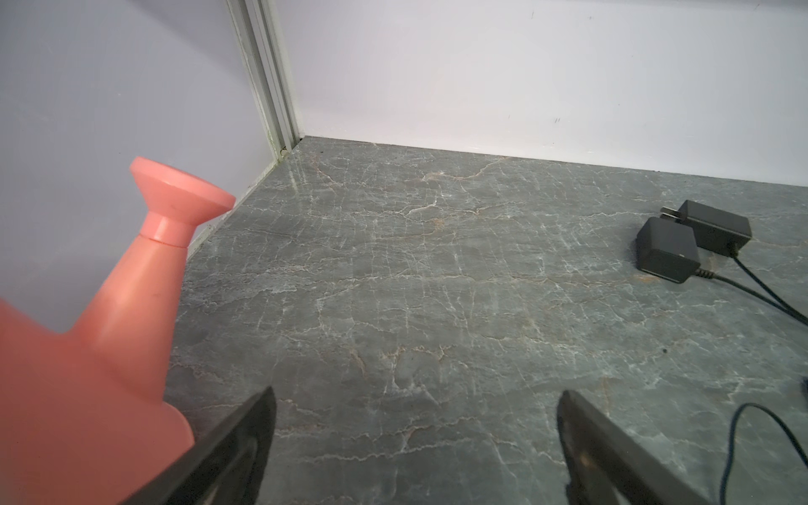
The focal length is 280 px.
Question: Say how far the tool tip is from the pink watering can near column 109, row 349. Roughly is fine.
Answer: Around 13 centimeters

